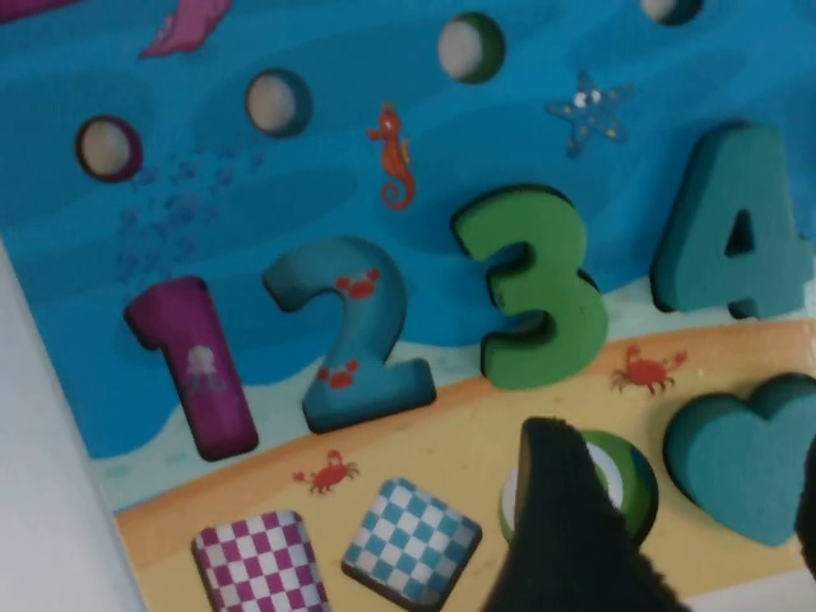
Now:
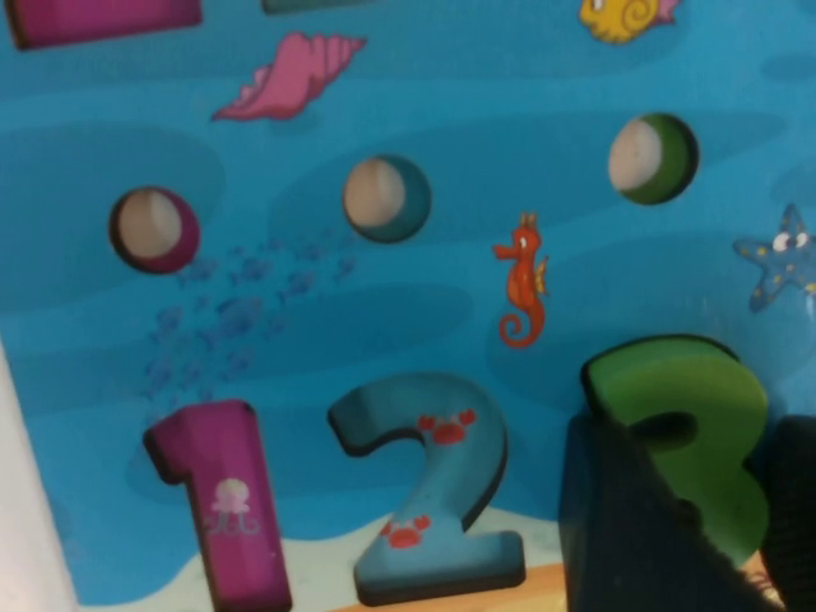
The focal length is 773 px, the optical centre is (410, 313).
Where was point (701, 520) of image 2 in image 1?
[555, 323]
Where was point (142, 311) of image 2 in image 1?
[108, 215]
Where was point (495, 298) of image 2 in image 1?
[374, 172]
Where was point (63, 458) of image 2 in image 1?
[63, 339]
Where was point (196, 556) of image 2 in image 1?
[179, 408]
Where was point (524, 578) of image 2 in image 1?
[435, 396]
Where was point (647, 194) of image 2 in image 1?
[473, 76]
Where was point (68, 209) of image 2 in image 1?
[42, 143]
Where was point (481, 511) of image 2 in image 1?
[394, 345]
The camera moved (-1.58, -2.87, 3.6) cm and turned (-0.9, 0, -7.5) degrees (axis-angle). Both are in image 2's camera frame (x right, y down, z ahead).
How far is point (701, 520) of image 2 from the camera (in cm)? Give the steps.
In image 1: (555, 323)
Lens distortion: small
With the camera's turn undone = (555, 323) rotated by (0.9, 0, 7.5) degrees = (553, 330)
Disparity in y = 330 - 520 = -190 px
Pixels from centre = 330 - 313 = 17 px
Depth = (focal length * move down - pixels from centre * move ahead) / disparity = (773 * (-2.87) - 17 * 3.6) / (-190) = (-2218.51 - 61.2) / (-190) = -2279.71 / (-190) = 12.0 cm
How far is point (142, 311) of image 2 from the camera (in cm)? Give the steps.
In image 1: (108, 215)
Lens distortion: small
With the camera's turn undone = (108, 215) rotated by (0.9, 0, 7.5) degrees = (123, 164)
Disparity in y = 164 - 311 = -147 px
Pixels from centre = 164 - 313 = -149 px
Depth = (focal length * move down - pixels from centre * move ahead) / disparity = (773 * (-2.87) - (-149) * 3.6) / (-147) = (-2218.51 - (-536.4)) / (-147) = -1682.11 / (-147) = 11.4 cm
